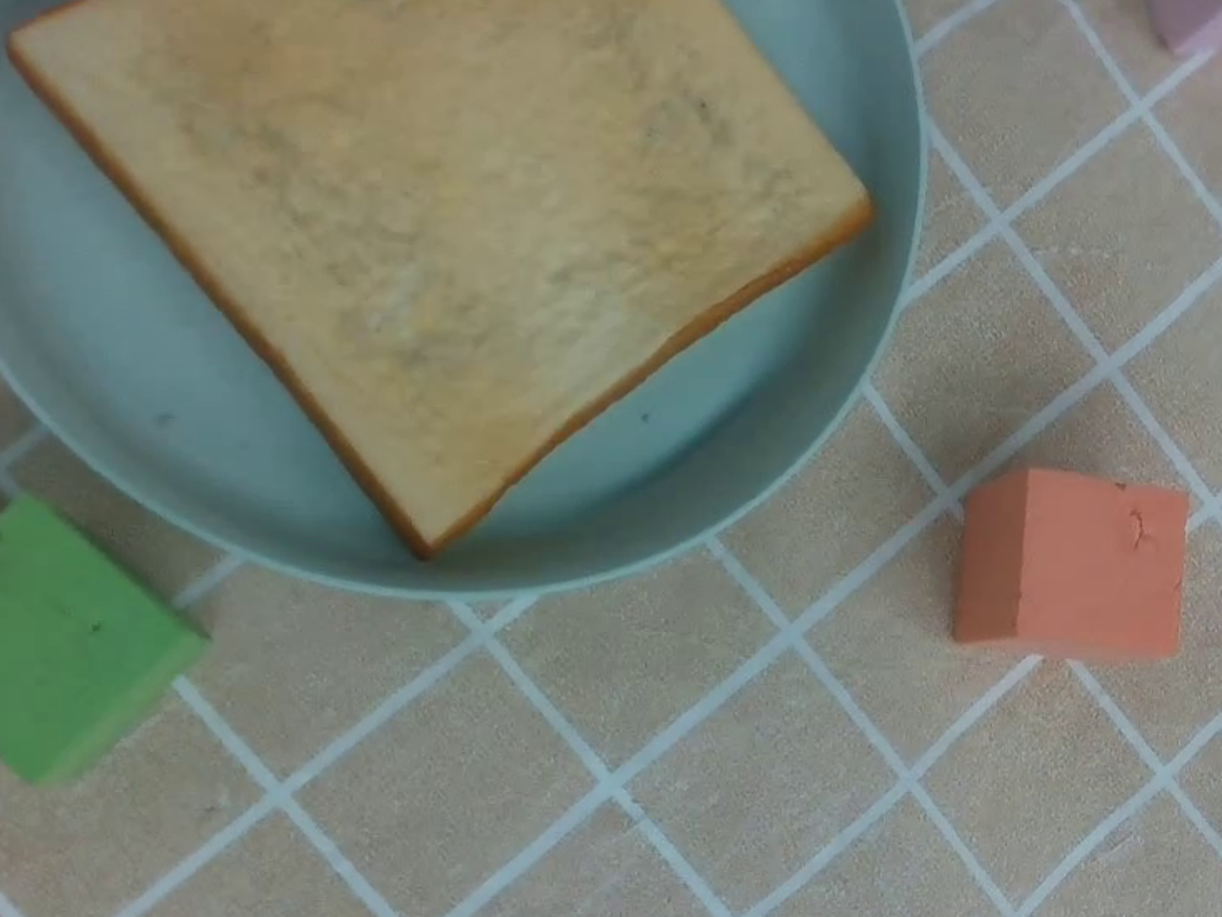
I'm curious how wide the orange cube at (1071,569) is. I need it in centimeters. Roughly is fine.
5 centimeters

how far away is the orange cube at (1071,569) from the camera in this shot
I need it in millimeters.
300 millimeters

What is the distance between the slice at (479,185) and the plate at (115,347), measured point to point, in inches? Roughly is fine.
3 inches

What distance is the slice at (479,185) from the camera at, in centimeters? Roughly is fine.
29 centimeters

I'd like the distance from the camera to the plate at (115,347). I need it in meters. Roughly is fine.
0.28 meters

